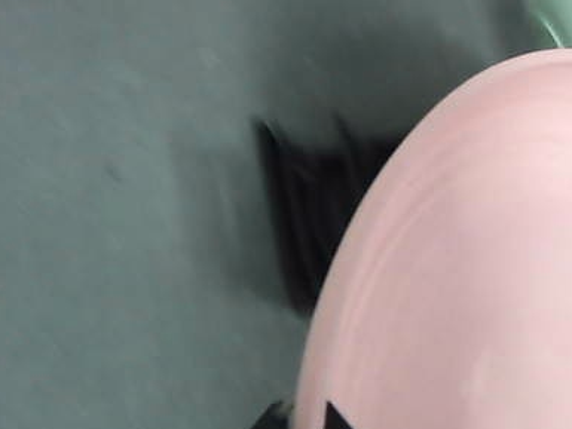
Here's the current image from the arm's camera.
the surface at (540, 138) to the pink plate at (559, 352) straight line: 4.9cm
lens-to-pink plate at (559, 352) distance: 15.0cm
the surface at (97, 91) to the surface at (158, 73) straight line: 5.3cm
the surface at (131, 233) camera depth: 52.3cm
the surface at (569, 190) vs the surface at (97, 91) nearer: the surface at (569, 190)
